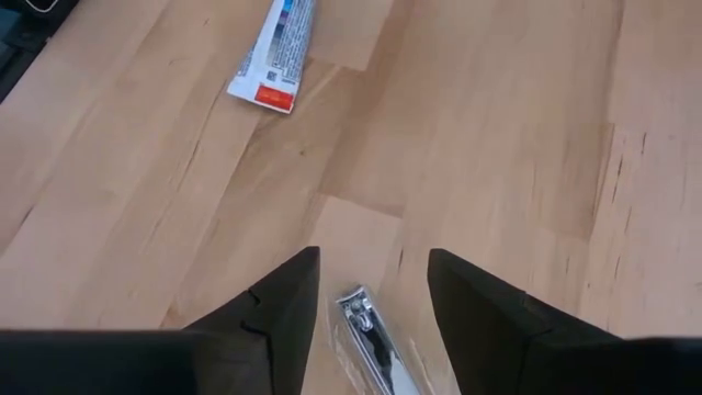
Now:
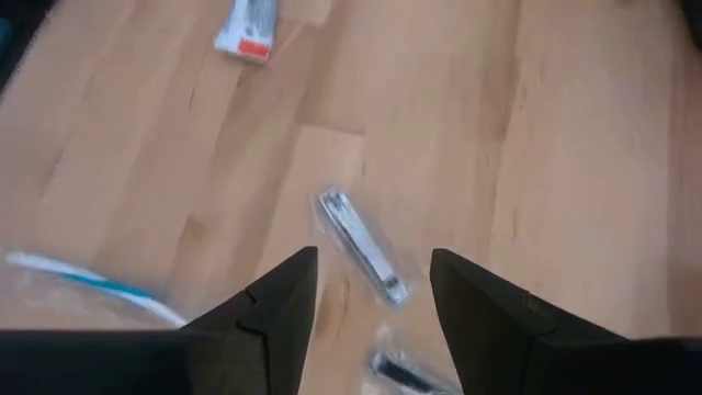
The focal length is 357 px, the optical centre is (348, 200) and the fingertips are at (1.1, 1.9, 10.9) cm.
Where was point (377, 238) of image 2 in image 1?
[409, 365]
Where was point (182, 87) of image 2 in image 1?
[184, 137]
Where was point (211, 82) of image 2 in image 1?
[219, 134]
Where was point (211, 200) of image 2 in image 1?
[201, 284]
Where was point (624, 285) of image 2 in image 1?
out of view
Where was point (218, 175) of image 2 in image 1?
[215, 251]
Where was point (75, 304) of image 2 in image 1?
out of view
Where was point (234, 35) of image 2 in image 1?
[252, 80]
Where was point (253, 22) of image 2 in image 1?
[277, 65]
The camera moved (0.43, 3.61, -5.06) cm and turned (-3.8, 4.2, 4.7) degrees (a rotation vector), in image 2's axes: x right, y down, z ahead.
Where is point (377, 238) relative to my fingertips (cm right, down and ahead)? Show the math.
In image 1: (409, 365)
Lens distortion: small
With the camera's turn undone = (409, 365) rotated by (3.8, -4.2, -4.7) degrees = (393, 331)
Parallax in y = 331 − 238 = 93 px
Pixels from centre = 331 − 200 = 131 px
Depth = (focal length × move down − pixels from centre × move ahead) ÷ parallax = (357 × 3.61 − 131 × (-5.06)) ÷ 93 = (1288.77 − (-662.86)) ÷ 93 = 1951.63 ÷ 93 = 21.0 cm
Right of the camera = (x − centre x) × depth ÷ focal length = (377 − 348) × 21.0 ÷ 357 = 1.7 cm
Down from the camera = (y − centre y) × depth ÷ focal length = (238 − 200) × 21.0 ÷ 357 = 2.2 cm
From the fingertips = (right, down, depth) − fingertips = (1.7, 2.2, 21.0) − (1.1, 1.9, 10.9) = (0.6, 0.3, 10.1) cm
If I closed now, would that point be between the fingertips? no
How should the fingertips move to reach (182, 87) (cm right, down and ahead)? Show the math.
In image 1: (184, 137)
Lens distortion: small
With the camera's turn undone = (184, 137) rotated by (3.8, -4.2, -4.7) degrees = (143, 125)
Parallax in x = 143 − 182 = -39 px
Pixels from centre = 143 − 348 = -205 px
Depth = (focal length × move right − pixels from centre × move ahead) ÷ parallax = (357 × 0.43 − (-205) × (-5.06)) ÷ (-39) = (153.51 − 1037.3) ÷ (-39) = -883.79 ÷ (-39) = 22.7 cm
Right of the camera = (x − centre x) × depth ÷ focal length = (182 − 348) × 22.7 ÷ 357 = -10.6 cm
Down from the camera = (y − centre y) × depth ÷ focal length = (87 − 200) × 22.7 ÷ 357 = -7.2 cm
From the fingertips = (right, down, depth) − fingertips = (-10.6, -7.2, 22.7) − (1.1, 1.9, 10.9) = (-11.7, -9.1, 11.8) cm
If I closed now, would that point be between the fingertips? no
